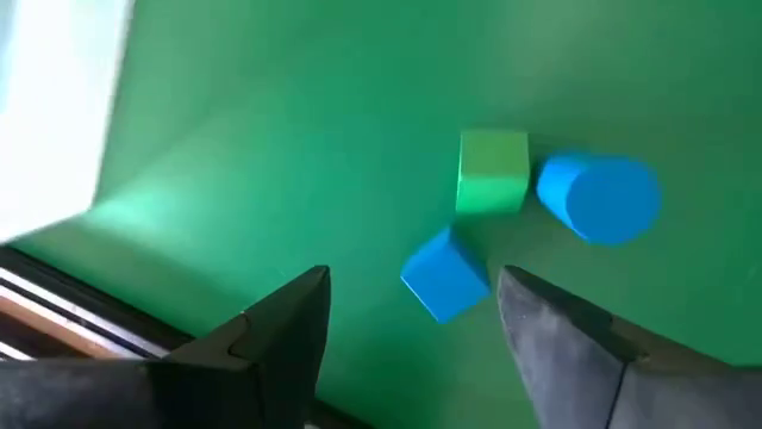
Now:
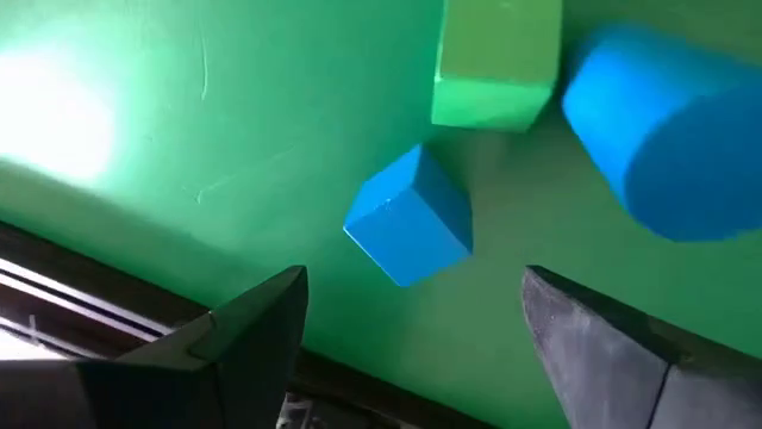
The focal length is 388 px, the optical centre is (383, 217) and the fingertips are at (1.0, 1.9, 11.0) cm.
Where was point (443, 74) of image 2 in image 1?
[463, 176]
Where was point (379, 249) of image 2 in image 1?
[425, 288]
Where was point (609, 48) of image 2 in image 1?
[557, 158]
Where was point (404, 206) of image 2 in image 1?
[443, 256]
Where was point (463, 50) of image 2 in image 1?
[474, 164]
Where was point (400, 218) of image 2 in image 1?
[441, 266]
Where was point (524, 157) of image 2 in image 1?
[519, 230]
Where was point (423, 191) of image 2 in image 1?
[455, 246]
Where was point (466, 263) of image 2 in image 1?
[487, 301]
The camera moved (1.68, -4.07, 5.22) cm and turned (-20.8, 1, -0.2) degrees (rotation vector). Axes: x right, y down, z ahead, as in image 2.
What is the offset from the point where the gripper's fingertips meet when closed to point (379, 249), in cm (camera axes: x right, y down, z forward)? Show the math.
Match in image 1: (425, 288)
Lens distortion: small
Without the rotation = (425, 288) rotated by (20.8, -1, 0.2) degrees = (418, 146)
Shift in y = 146 - 249 = -103 px
Pixels from centre = 146 - 217 = -71 px
Depth = (focal length * move down - pixels from centre * move ahead) / shift = (388 * (-4.07) - (-71) * 5.22) / (-103) = (-1579.16 - (-370.62)) / (-103) = -1208.54 / (-103) = 11.7 cm
Right of the camera = (x - centre x) * depth / focal length = (379 - 383) * 11.7 / 388 = -0.1 cm
Down from the camera = (y - centre y) * depth / focal length = (249 - 217) * 11.7 / 388 = 1.0 cm
From the fingertips = (right, down, depth) - fingertips = (-0.1, 1.0, 11.7) - (1.0, 1.9, 11.0) = (-1.1, -0.9, 0.7) cm
Would the fingertips close on that exact spot? maybe
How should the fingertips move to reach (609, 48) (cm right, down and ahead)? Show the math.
Match in image 1: (557, 158)
Lens distortion: small
Without the rotation = (557, 158) rotated by (20.8, -1, 0.2) degrees = (572, 0)
Shift in y = 0 - 48 = -48 px
Pixels from centre = 0 - 217 = -217 px
Depth = (focal length * move down - pixels from centre * move ahead) / shift = (388 * (-4.07) - (-217) * 5.22) / (-48) = (-1579.16 - (-1132.74)) / (-48) = -446.42 / (-48) = 9.3 cm
Right of the camera = (x - centre x) * depth / focal length = (609 - 383) * 9.3 / 388 = 5.4 cm
Down from the camera = (y - centre y) * depth / focal length = (48 - 217) * 9.3 / 388 = -4.1 cm
From the fingertips = (right, down, depth) - fingertips = (5.4, -4.1, 9.3) - (1.0, 1.9, 11.0) = (4.4, -6.0, -1.7) cm
Would the fingertips close on that exact spot? no
